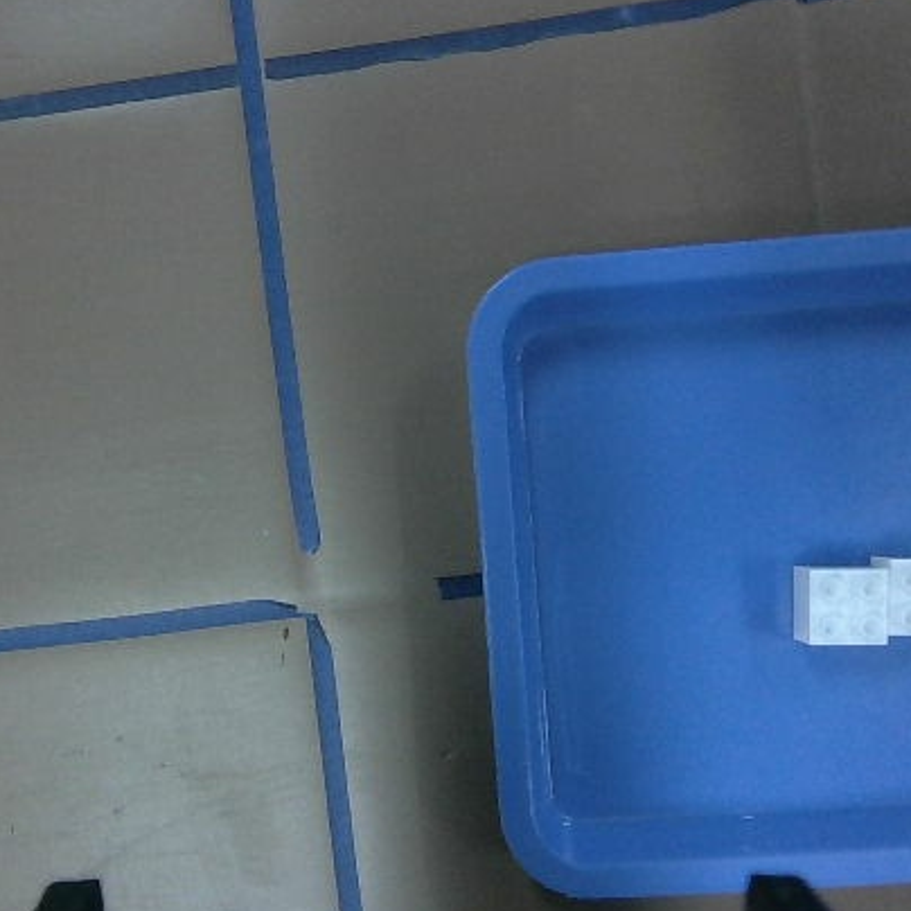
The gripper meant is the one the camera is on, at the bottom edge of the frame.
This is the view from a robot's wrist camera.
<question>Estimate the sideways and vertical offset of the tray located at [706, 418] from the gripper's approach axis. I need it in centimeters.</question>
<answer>Right 14.5 cm and up 6.7 cm.</answer>
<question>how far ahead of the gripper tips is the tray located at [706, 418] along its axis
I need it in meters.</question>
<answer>About 0.306 m.</answer>
